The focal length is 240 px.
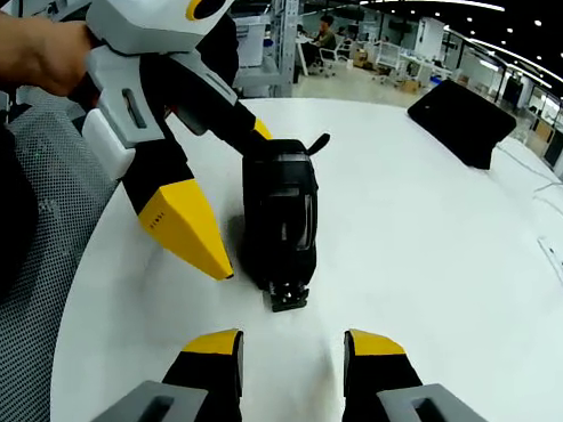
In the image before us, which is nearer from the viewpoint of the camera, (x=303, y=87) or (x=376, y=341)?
(x=376, y=341)

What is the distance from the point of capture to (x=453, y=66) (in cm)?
342.6

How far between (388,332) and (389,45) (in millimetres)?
4977

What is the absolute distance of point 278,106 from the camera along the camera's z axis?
0.458 m

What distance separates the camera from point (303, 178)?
140 mm

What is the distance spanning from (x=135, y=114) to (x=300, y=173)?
0.313 feet

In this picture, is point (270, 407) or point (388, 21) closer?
point (270, 407)

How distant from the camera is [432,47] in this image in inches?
137.30

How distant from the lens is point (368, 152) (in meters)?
0.328

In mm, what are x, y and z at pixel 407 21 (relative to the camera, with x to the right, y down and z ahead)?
(2701, -4241, 3562)

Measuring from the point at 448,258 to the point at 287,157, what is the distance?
0.604 feet

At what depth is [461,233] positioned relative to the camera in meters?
0.218

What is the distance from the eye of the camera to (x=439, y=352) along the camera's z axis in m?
0.129

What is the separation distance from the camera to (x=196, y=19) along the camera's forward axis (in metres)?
0.098

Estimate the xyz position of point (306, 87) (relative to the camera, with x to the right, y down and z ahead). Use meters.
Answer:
(0.324, -1.684, 2.970)

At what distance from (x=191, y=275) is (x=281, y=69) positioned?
35.83 inches

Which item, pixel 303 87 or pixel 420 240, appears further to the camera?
pixel 303 87

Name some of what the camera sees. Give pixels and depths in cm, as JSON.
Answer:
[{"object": "tape measure", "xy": [281, 219], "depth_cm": 13.9}]
